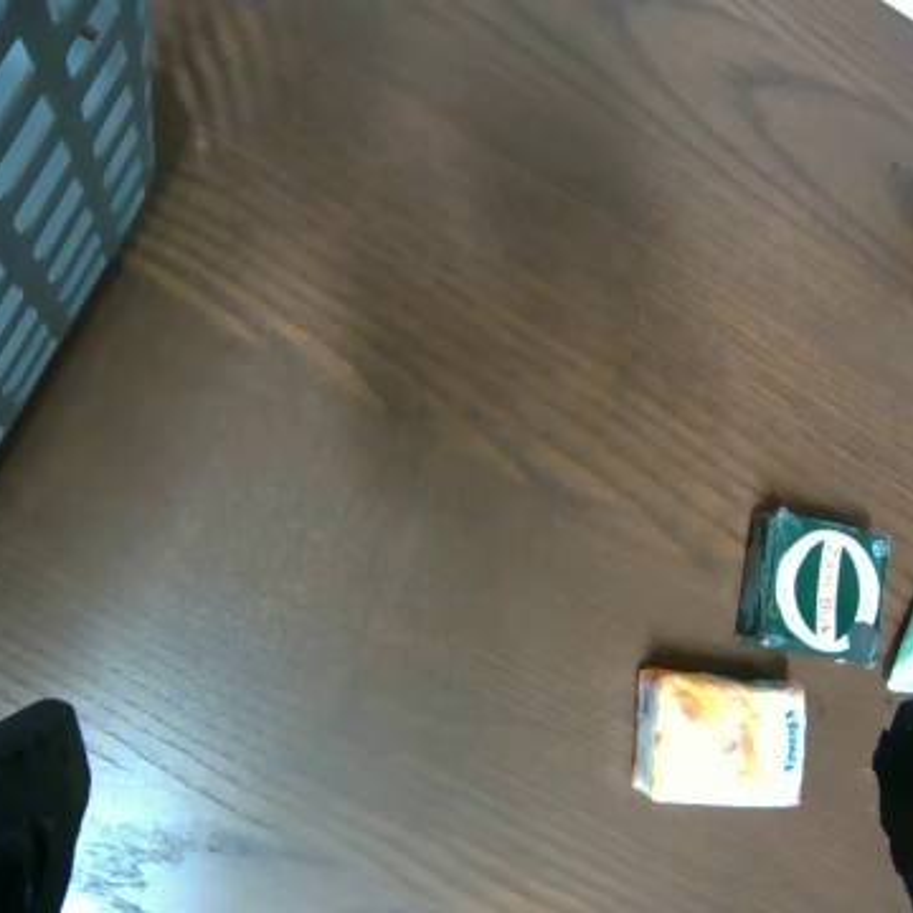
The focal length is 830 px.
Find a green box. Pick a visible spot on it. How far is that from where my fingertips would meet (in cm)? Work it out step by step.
Where the fingertips would meet: at (466, 750), depth ≈ 9.5 cm
Green box: at (810, 597), depth ≈ 37.9 cm
Ahead = object depth - fingertip depth = 37.9 - 9.5 = 28.4 cm
Right of the fingertips ≈ 15.6 cm
Down from the fingertips ≈ 3.0 cm
Distance = sqrt(ahead^2 + right^2 + down^2) = sqrt(28.4^2 + 15.6^2 + 3.0^2) = 32.5 cm
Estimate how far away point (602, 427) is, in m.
0.394
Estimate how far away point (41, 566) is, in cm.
33.3
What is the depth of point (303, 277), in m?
0.372
